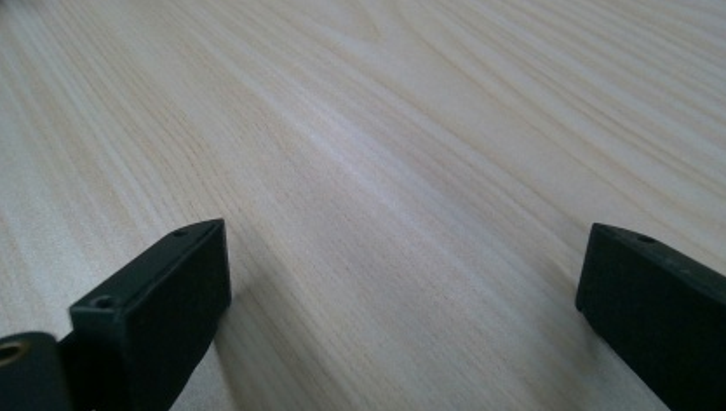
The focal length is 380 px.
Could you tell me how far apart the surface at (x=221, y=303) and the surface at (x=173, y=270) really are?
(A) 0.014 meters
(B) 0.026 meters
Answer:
(B)
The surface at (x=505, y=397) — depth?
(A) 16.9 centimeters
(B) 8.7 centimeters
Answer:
(B)
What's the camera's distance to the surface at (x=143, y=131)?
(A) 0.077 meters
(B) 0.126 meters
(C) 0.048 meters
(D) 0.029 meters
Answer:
(B)
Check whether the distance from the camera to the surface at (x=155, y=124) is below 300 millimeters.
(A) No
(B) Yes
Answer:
(B)
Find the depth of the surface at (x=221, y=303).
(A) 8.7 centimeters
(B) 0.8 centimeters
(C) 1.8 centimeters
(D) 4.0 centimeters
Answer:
(A)
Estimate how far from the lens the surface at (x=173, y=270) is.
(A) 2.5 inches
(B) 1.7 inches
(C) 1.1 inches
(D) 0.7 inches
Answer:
(A)
